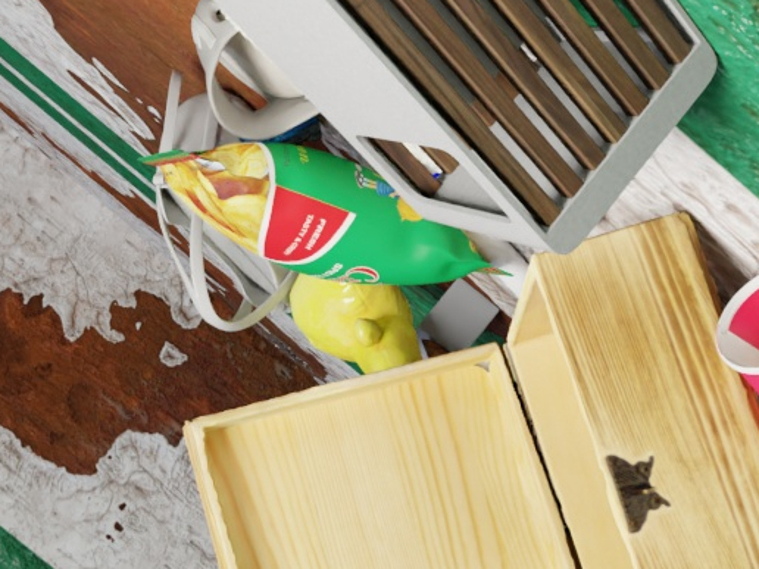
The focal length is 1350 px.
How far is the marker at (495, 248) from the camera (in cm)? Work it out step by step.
Opposite edges: (448, 173), (522, 285)
Physical size across the view ~ 10.2 cm
Size in pixels = sqrt((522 - 448)**2 + (285 - 173)**2) = 134 px
Depth = focal length * physical size / size in pixels = 1350 * 10.2 / 134 = 102.8 cm
